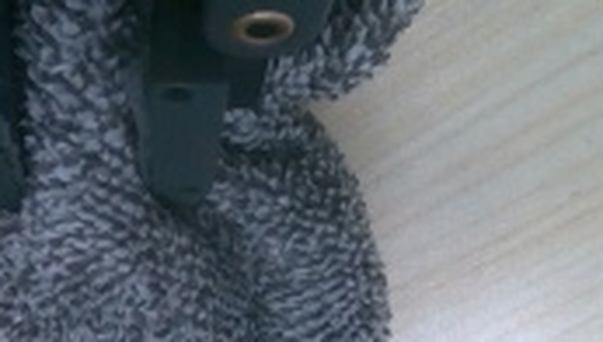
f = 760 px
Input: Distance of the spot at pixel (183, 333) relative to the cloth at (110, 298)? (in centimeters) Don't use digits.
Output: One centimetre
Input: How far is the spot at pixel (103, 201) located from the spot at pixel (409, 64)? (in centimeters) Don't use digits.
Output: Six centimetres
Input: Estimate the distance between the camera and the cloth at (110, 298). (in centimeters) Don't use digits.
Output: Ten centimetres
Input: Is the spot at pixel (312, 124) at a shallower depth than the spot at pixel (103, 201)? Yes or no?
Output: No
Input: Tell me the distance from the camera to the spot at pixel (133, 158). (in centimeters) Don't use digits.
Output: Nine centimetres
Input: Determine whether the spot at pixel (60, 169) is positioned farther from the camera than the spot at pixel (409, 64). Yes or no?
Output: No
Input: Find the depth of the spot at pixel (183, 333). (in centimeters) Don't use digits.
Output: Ten centimetres
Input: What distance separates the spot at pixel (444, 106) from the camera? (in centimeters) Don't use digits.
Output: Fourteen centimetres
